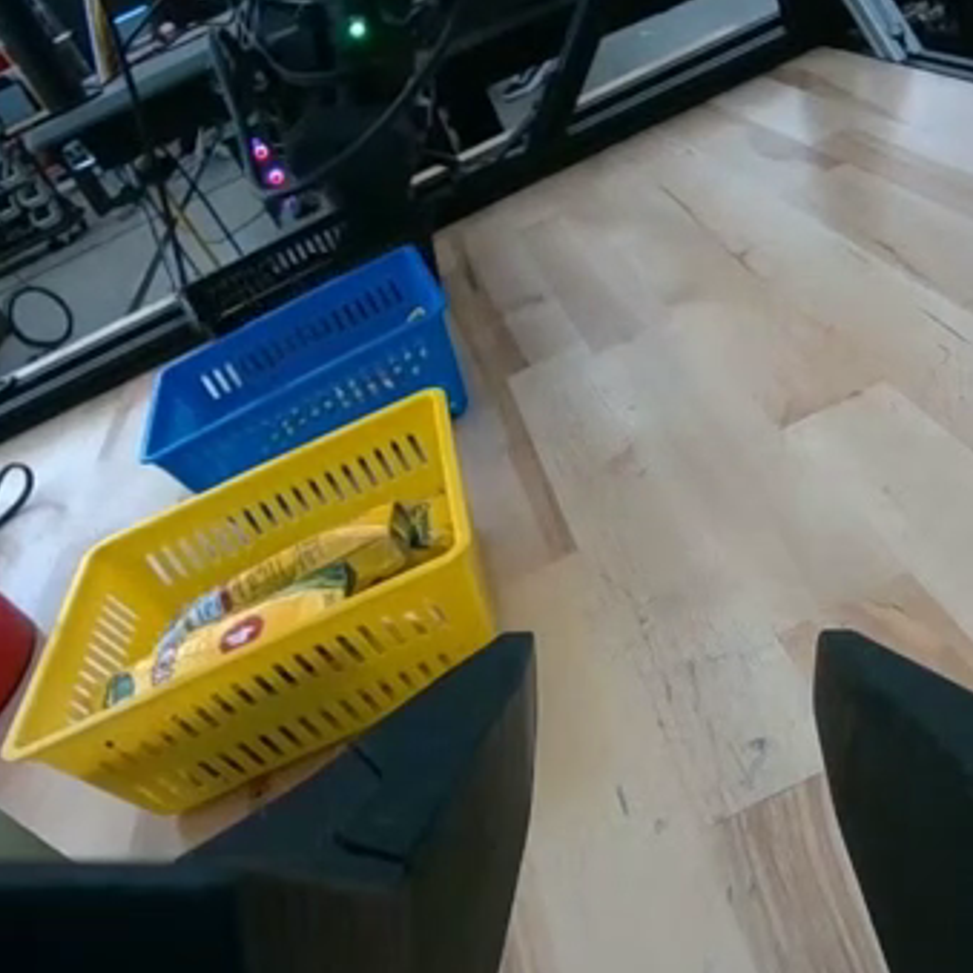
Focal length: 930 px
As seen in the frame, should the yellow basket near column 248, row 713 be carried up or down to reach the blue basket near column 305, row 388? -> up
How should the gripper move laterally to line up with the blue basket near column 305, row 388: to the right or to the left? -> left
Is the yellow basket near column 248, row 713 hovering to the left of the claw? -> Yes.
